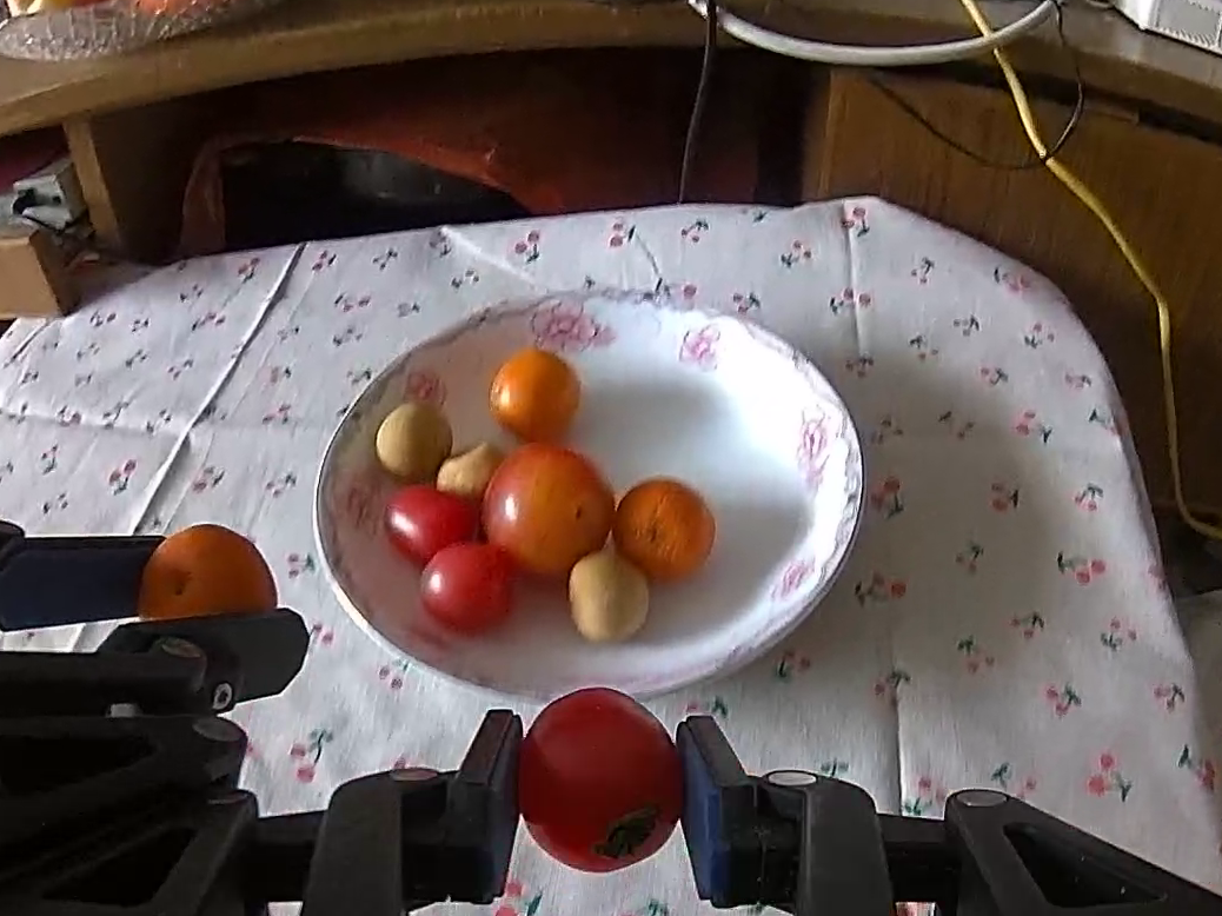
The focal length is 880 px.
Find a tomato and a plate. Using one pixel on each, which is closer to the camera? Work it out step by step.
Tomato: pixel (600, 781), depth ≈ 12.9 cm
Plate: pixel (807, 528), depth ≈ 27.9 cm
Compare the depths: 12.9 < 27.9
Closer to the camera: tomato
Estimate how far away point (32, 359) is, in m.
0.406
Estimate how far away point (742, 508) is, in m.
0.301
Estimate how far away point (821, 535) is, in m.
0.269
